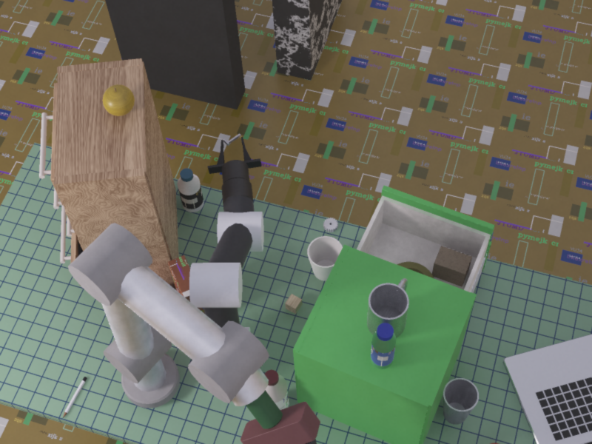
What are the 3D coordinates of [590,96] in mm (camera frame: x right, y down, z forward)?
(1007, -428, 3343)

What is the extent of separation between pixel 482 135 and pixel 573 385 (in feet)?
4.338

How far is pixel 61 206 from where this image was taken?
240.5 centimetres

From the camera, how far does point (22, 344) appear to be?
2.222 metres

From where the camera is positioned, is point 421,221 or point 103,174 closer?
point 103,174

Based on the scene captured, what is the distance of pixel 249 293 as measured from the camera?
2270 mm

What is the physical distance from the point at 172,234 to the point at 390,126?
127.3 cm

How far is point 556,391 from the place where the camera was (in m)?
2.114

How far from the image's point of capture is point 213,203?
7.863ft

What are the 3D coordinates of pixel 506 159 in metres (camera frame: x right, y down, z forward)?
(0.694, -0.206, 3.224)

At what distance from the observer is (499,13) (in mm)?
3543

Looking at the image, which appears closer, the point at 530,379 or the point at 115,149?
the point at 115,149

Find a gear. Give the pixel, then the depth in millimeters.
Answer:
(330, 225), 2342 millimeters

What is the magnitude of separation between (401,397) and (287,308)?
1.582ft

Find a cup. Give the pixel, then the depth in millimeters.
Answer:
[323,255], 2291 millimeters

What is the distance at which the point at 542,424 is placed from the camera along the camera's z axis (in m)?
2.079

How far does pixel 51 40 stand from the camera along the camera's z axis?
3.544 metres

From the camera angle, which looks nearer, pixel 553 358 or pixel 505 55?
pixel 553 358

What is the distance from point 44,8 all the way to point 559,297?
7.473 ft
